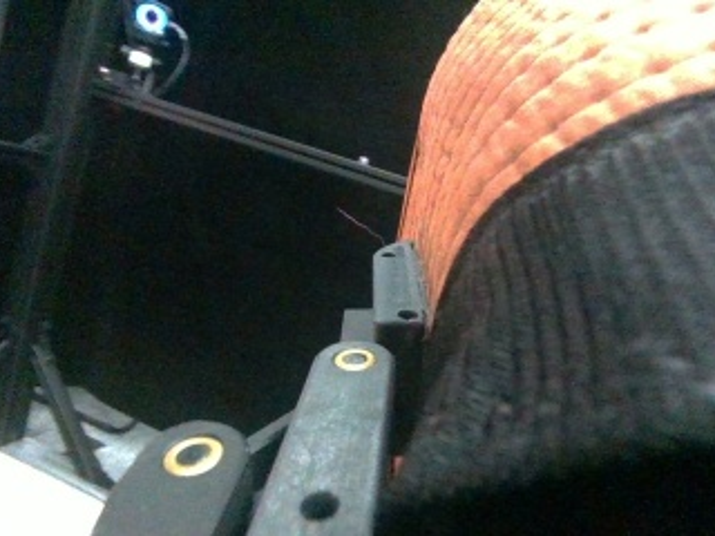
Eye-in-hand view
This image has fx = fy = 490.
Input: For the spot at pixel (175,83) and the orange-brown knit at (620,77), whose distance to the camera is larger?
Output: spot at pixel (175,83)
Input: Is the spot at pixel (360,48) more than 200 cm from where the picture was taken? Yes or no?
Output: No.
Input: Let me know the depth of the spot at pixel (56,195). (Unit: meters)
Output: 1.224
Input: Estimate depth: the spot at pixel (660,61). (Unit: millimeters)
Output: 67
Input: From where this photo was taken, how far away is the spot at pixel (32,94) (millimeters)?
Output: 1231
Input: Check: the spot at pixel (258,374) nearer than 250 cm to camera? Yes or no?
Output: Yes.
